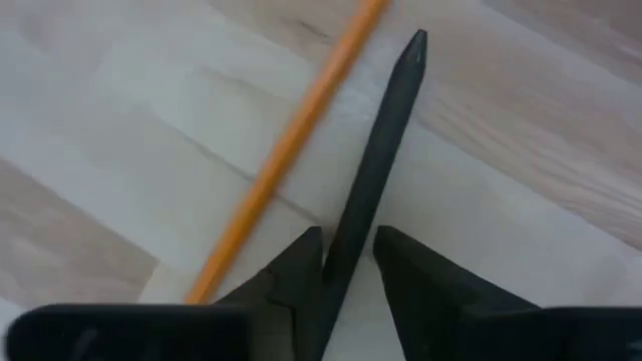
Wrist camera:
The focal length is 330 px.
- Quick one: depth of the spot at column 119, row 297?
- 10.4 cm
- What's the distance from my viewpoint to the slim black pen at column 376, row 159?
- 9.3 cm
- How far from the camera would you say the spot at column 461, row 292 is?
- 6.3 cm
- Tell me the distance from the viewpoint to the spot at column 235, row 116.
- 9.9 cm
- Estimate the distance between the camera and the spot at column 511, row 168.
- 9.5 cm
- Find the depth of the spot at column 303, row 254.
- 8.2 cm
